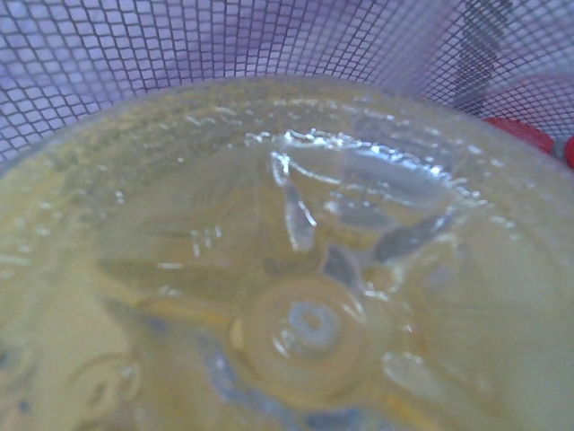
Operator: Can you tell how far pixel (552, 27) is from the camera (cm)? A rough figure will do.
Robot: The camera is 8 centimeters from pixel (552, 27).
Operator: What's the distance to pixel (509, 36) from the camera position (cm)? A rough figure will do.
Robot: Around 9 centimeters.
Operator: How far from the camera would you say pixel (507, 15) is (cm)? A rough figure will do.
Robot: 8 centimeters, roughly.
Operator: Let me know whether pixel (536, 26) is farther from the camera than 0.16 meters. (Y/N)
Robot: N
